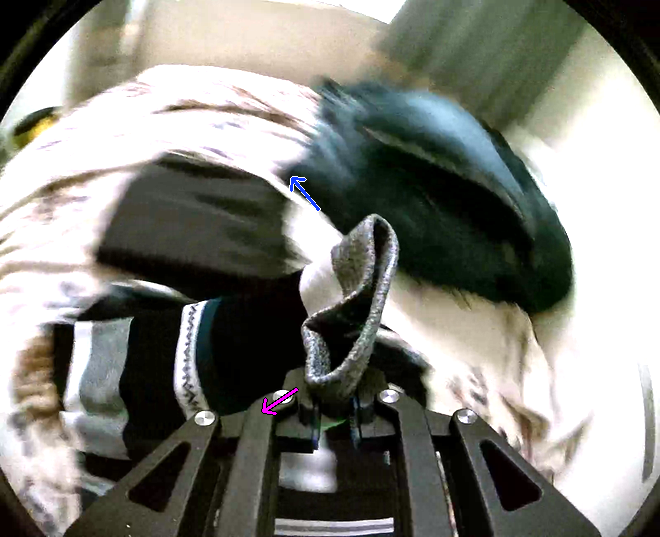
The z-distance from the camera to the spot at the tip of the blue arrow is 39.2 cm.
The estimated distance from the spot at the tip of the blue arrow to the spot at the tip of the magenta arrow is 38.7 cm.
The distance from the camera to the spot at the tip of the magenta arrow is 6.9 cm.
